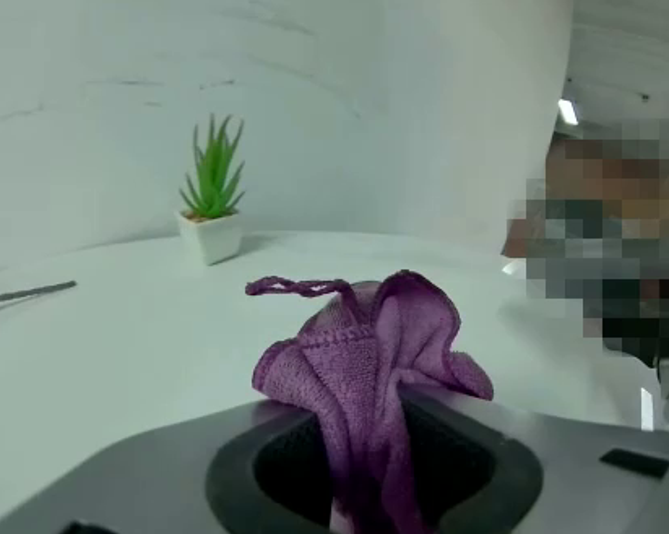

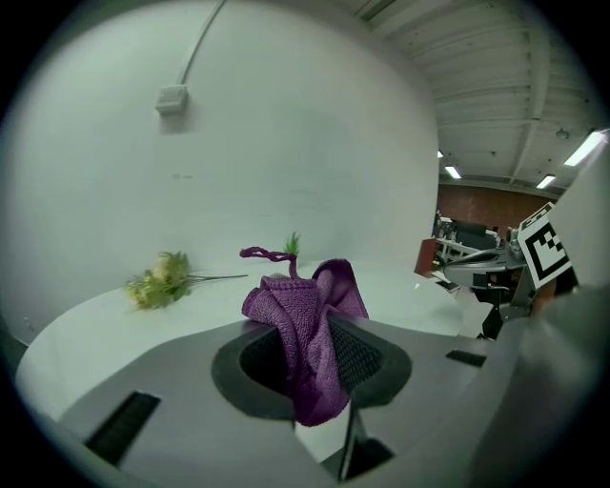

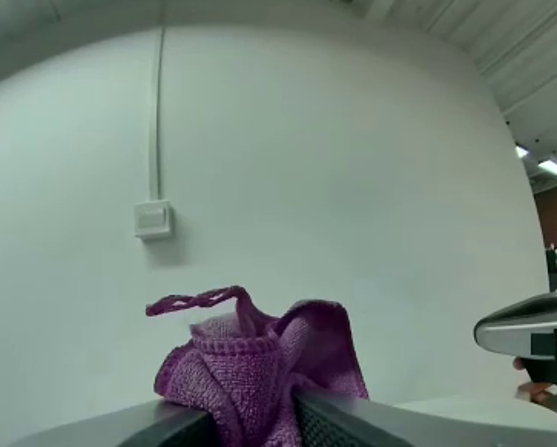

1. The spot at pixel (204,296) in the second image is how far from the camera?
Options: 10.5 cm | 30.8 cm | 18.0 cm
30.8 cm
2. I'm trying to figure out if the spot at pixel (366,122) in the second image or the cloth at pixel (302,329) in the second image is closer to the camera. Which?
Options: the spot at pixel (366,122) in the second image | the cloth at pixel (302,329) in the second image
the cloth at pixel (302,329) in the second image
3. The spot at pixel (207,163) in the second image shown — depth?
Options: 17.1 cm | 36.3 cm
36.3 cm
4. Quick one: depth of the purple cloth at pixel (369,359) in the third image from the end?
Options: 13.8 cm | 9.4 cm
9.4 cm
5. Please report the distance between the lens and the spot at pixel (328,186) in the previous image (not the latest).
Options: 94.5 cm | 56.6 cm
56.6 cm
